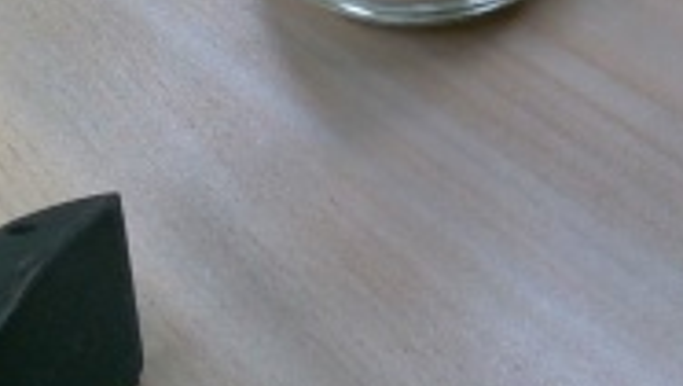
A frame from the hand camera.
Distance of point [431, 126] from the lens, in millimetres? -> 143
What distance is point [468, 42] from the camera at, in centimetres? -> 15.0
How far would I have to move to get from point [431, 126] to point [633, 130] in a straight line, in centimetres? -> 3.6
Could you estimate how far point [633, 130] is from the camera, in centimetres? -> 13.7
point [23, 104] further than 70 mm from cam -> Yes.
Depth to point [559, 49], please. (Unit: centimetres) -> 14.7
